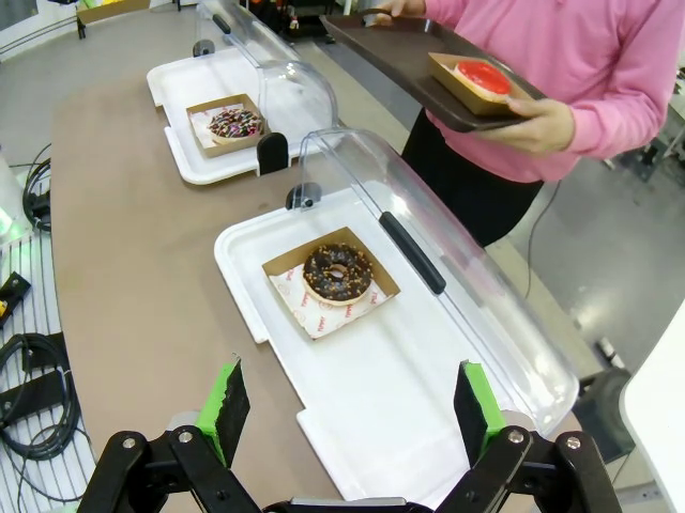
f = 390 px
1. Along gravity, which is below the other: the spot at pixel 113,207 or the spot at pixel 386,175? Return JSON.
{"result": "spot at pixel 113,207"}
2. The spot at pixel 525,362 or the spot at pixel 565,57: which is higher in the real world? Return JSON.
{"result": "spot at pixel 565,57"}
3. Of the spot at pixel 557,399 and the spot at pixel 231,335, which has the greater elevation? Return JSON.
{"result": "spot at pixel 557,399"}
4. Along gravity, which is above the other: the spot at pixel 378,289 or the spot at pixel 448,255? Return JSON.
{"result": "spot at pixel 448,255"}
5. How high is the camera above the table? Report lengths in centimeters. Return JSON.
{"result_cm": 46.9}
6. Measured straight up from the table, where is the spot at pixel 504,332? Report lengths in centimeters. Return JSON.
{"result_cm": 18.8}
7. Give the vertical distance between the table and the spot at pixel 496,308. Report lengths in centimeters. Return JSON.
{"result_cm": 18.8}
